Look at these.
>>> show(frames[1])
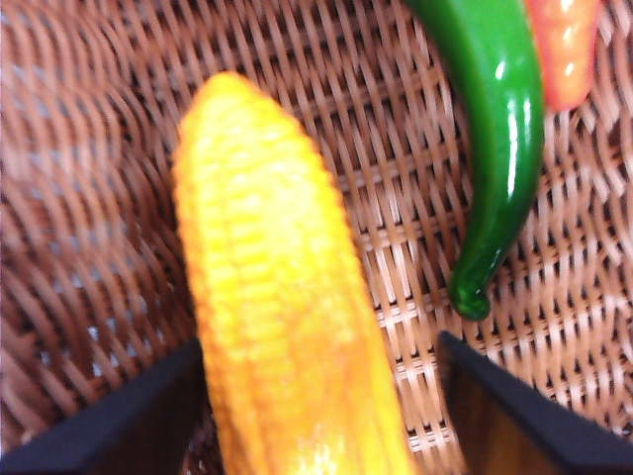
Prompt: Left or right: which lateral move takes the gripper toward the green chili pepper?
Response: Right.

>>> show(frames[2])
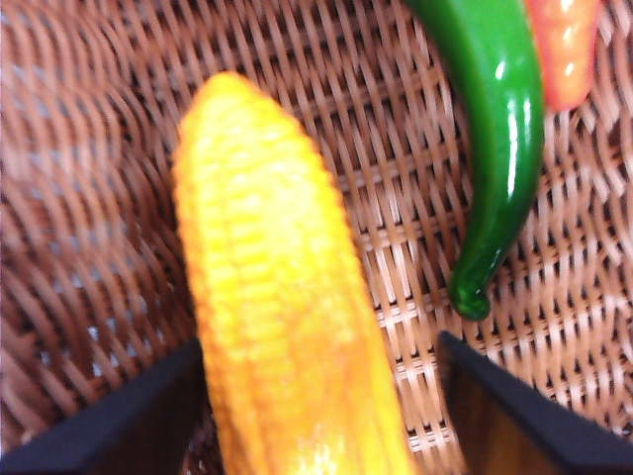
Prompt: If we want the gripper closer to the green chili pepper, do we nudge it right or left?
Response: Right.

